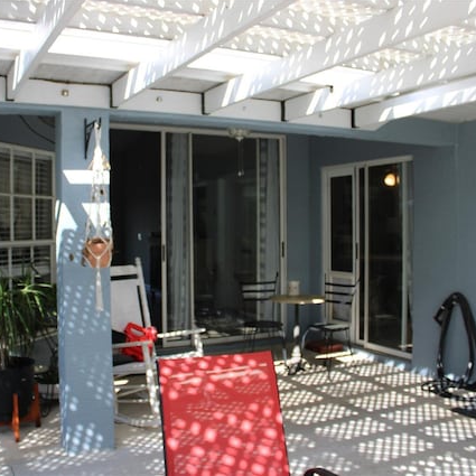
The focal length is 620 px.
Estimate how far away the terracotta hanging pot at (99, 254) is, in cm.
391.0
